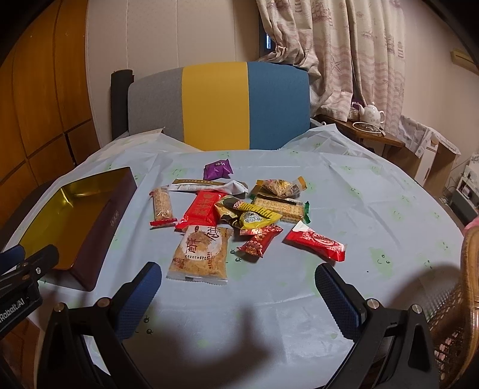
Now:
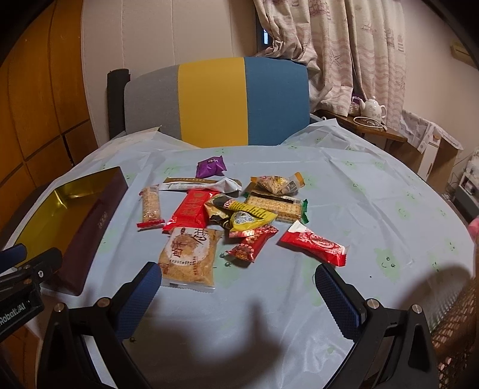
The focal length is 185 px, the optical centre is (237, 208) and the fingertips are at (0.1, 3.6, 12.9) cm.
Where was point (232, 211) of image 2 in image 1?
[241, 211]
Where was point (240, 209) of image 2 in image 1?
[249, 209]
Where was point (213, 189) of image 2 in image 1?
[221, 191]
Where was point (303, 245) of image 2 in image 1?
[306, 243]
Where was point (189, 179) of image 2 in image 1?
[198, 181]
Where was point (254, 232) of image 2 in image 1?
[262, 230]
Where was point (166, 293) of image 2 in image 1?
[181, 286]
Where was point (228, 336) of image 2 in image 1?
[239, 324]
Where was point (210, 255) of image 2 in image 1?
[223, 251]
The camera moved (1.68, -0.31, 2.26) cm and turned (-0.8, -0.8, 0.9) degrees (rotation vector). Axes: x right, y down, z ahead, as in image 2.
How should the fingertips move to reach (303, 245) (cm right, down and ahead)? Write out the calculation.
Match in image 1: (306, 243)
Lens distortion: small
With the camera's turn undone = (306, 243) rotated by (0.8, 0.8, -0.9) degrees = (309, 239)
Shift in x = 309 - 303 = 6 px, too small to triangulate
Depth ~ 22.3 cm
Right of the camera ~ 8.4 cm
Down from the camera ~ 4.7 cm
Offset = (right, down, depth) - fingertips = (8.4, 4.7, 22.3) - (0.1, 3.6, 12.9) = (8.3, 1.1, 9.4) cm
Between the fingers? no
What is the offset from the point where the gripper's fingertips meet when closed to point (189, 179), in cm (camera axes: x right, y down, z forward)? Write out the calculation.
Match in image 1: (198, 181)
Lens distortion: small
With the camera's turn undone = (198, 181) rotated by (0.8, 0.8, -0.9) degrees = (200, 179)
Shift in x = 200 - 189 = 11 px
Pixels from centre = 200 - 237 = -37 px
Depth = (focal length * move right - pixels from centre * move ahead) / shift = (185 * 1.68 - (-37) * 2.26) / 11 = (310.8 - (-83.62)) / 11 = 394.42 / 11 = 35.9 cm
Right of the camera ~ -9.7 cm
Down from the camera ~ -5.8 cm
Offset = (right, down, depth) - fingertips = (-9.7, -5.8, 35.9) - (0.1, 3.6, 12.9) = (-9.8, -9.4, 23.0) cm
Between the fingers? no
